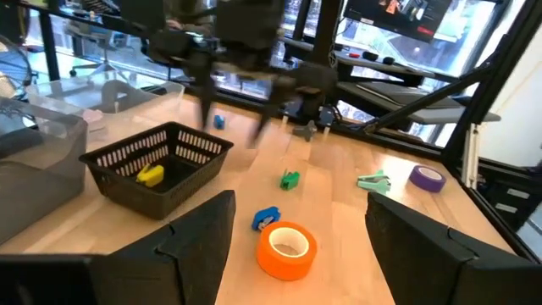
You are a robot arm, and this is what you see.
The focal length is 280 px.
> Would the orange tape roll go between two walls 0.09 meters apart?
[a] Yes [b] No
a
